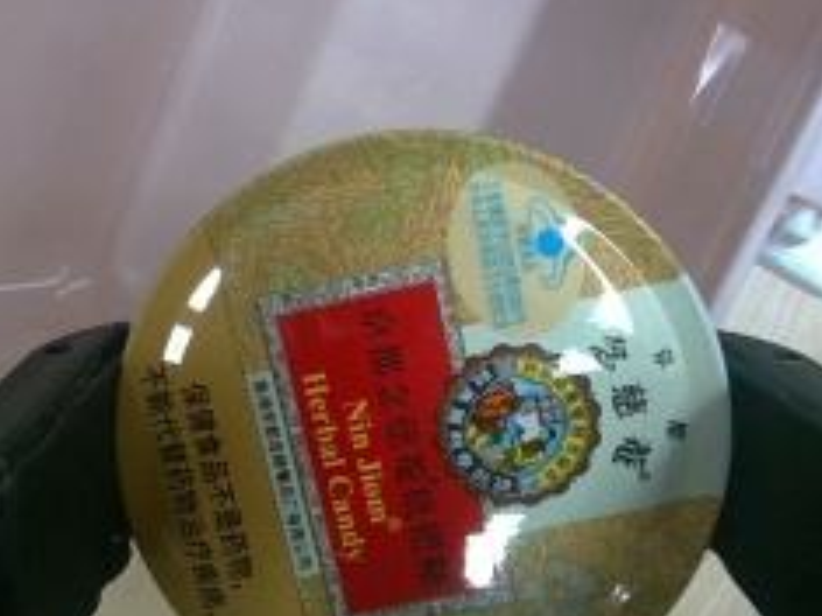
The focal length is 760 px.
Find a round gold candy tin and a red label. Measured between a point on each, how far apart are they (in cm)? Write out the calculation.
Round gold candy tin: at (424, 411), depth ~ 8.4 cm
Red label: at (369, 355), depth ~ 8.3 cm
Gap across the image ~ 0.9 cm
Depth gap = 8.4 - 8.3 = 0.1 cm
Total distance = sqrt(gap across the image**2 + depth gap**2) = sqrt(0.9**2 + 0.1**2) = 0.9 cm
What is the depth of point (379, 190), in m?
0.082
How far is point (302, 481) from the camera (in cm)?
8.5
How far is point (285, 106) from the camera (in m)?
0.245
